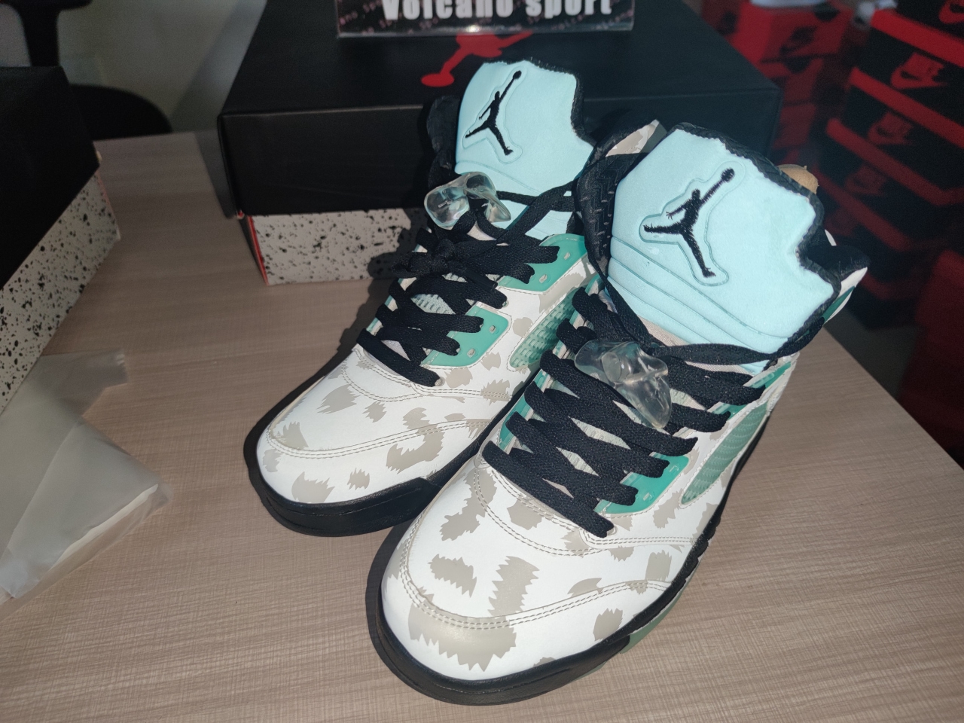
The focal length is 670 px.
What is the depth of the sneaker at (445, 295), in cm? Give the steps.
Opposite edges: (567, 71), (311, 534)
True span parallel to the image plane ≈ 28.8 cm
Span in pixels = √((567 - 311)² + (534 - 71)²) = 529 px
Distance from the camera = focal length × true span / span in pixels = 670 × 28.8 / 529 = 36.5 cm
